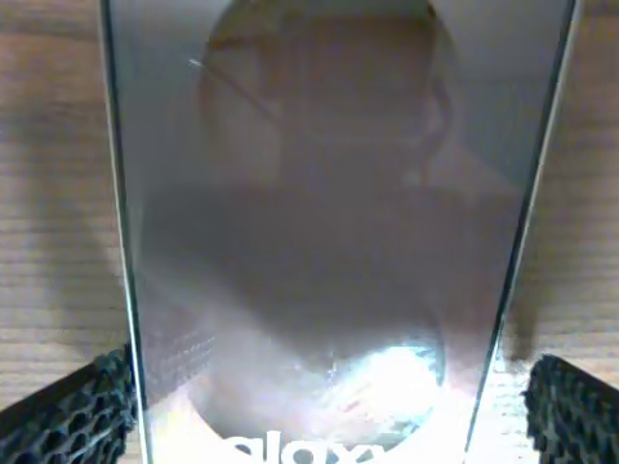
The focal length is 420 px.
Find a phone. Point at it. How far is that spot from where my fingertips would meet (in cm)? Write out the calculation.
Where the fingertips would meet: at (331, 380), depth ~ 9.5 cm
Phone: at (330, 124), depth ~ 8.0 cm
Ahead = object depth - fingertip depth = 8.0 - 9.5 = -1.5 cm
Right of the fingertips ~ 0.0 cm
Down from the fingertips ~ -5.4 cm
Total distance = sqrt(ahead**2 + right**2 + down**2) = sqrt((-1.5)**2 + 0.0**2 + (-5.4)**2) = 5.6 cm
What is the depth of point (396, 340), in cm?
9.5
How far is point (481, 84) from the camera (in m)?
0.079
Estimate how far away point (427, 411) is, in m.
0.100
